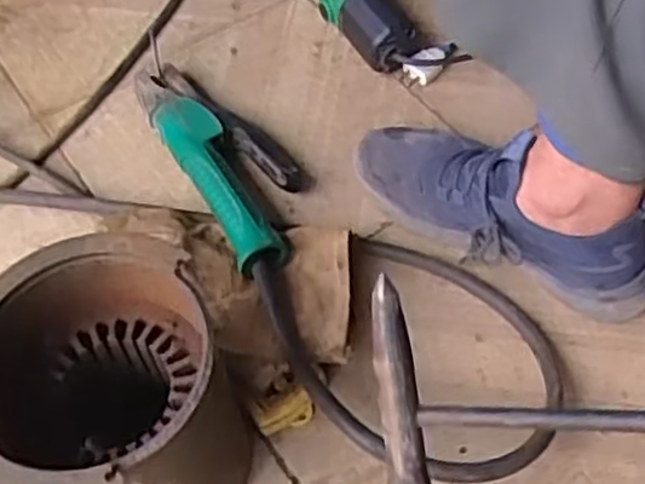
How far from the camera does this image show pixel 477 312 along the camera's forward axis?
2.125 ft

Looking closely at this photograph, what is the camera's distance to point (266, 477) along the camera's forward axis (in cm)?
59.5

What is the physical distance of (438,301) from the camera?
2.152ft

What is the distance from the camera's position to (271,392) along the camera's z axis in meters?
0.59

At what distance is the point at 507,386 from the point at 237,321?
8.09 inches

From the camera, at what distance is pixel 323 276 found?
2.099ft

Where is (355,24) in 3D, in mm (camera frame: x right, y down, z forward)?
(32, -209, 768)

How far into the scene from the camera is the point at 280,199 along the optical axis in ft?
2.35

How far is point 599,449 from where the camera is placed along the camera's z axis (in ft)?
1.93

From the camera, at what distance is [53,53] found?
2.767ft

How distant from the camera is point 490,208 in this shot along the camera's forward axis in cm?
60.3

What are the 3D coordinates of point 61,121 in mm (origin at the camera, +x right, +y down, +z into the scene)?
(-247, -117, 792)

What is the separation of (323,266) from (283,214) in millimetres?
90

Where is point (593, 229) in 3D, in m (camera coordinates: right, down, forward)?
(0.193, -0.010, 0.570)
